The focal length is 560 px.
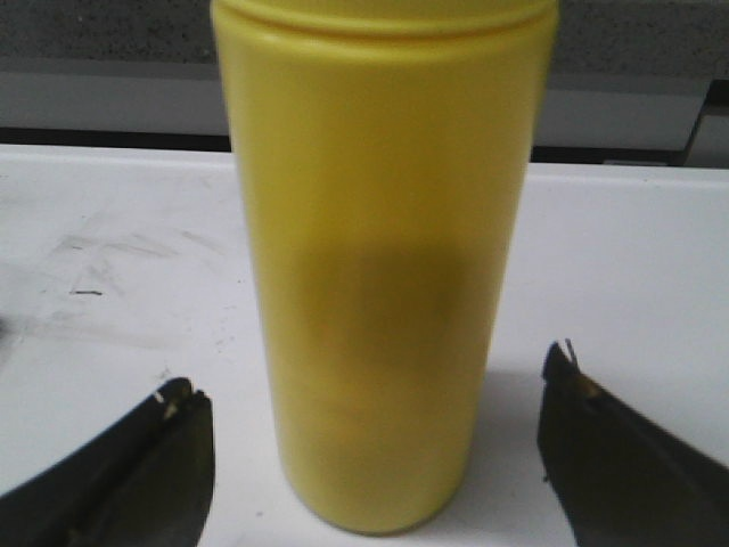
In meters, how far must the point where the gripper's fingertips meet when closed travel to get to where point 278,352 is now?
0.035

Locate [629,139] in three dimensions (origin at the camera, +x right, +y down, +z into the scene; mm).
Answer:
(161, -72, 340)

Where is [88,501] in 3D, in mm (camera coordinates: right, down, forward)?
(-34, 30, 71)

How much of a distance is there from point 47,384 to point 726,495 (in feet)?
0.710

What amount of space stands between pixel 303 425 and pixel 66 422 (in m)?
0.101

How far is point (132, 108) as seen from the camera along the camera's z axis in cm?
34.7

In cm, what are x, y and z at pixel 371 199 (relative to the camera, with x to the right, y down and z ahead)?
(0.2, -1.1, 9.8)

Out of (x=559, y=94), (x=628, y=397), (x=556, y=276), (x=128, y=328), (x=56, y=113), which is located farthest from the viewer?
(x=56, y=113)

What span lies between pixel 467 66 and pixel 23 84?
0.344m

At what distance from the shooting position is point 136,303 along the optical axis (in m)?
0.246

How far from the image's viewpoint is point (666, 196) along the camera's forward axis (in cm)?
31.9

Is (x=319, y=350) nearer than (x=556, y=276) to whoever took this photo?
Yes

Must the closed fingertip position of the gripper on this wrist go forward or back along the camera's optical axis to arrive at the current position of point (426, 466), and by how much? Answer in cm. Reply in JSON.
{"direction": "forward", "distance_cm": 3.6}

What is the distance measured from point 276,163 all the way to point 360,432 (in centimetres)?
7.4

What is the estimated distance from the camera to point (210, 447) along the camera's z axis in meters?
0.114

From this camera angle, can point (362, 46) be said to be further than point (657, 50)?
No

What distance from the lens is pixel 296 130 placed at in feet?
0.313

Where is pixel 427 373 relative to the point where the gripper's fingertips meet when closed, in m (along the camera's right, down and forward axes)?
(0.012, -0.006, 0.012)

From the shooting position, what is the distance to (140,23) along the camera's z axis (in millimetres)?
300

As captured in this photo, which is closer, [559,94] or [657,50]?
[657,50]

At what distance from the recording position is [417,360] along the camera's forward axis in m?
0.125

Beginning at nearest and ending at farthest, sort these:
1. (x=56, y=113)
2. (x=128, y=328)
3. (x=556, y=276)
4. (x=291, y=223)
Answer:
1. (x=291, y=223)
2. (x=128, y=328)
3. (x=556, y=276)
4. (x=56, y=113)

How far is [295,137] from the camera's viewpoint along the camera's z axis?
0.096 metres

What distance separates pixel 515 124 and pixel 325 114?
1.30 inches

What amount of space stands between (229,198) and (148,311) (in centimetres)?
9.3

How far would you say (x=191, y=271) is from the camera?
264 mm

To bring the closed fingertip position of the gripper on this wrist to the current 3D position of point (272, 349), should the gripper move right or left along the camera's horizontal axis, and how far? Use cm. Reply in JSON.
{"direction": "left", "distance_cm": 2.5}
